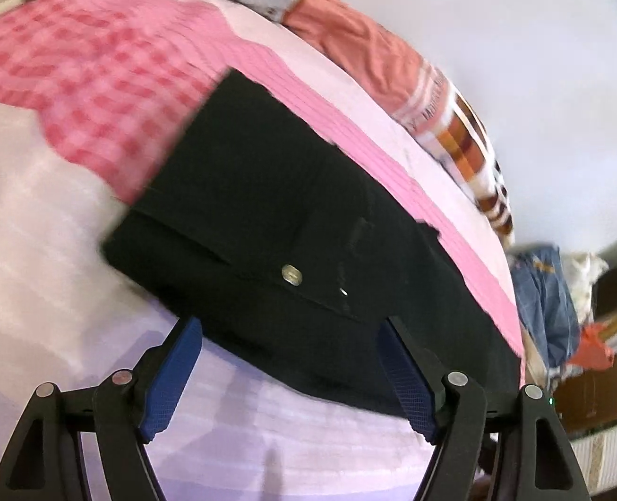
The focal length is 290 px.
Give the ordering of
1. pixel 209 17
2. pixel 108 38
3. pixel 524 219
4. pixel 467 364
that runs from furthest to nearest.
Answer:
pixel 524 219 > pixel 467 364 > pixel 209 17 > pixel 108 38

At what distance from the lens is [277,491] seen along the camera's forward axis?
0.405 ft

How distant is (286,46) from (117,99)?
291 millimetres

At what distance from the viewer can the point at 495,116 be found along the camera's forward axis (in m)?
0.58

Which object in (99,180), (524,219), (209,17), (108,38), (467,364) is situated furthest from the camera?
(524,219)

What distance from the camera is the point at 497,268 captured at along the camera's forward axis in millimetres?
614

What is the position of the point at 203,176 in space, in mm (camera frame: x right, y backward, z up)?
(-57, -148, 40)

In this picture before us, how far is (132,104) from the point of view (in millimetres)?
161

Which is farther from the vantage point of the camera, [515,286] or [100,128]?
[515,286]

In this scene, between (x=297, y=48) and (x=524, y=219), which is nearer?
(x=297, y=48)

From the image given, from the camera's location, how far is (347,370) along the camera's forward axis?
179 mm

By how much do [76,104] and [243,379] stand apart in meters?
0.21

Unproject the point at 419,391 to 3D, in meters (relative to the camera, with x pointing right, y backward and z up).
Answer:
(0.034, -0.075, -0.042)

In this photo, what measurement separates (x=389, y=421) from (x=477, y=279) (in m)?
0.38

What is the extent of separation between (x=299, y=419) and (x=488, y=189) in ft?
2.29

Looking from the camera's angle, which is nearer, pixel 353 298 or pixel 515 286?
pixel 353 298

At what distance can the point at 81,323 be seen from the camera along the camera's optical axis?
0.10 metres

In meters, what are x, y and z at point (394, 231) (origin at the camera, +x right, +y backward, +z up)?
(0.074, -0.242, 0.016)

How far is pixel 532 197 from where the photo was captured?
2.479ft

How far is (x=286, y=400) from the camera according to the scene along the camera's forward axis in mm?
157

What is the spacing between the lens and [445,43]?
18.49 inches

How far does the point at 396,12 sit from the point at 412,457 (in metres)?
0.72

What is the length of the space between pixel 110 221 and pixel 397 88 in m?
0.50
